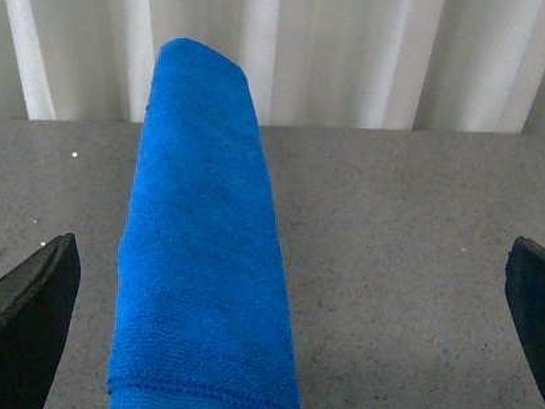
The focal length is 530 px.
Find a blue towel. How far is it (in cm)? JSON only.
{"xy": [203, 363], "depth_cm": 24.8}
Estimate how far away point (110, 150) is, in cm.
65.4
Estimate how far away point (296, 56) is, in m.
0.68
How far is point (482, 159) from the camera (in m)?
0.67
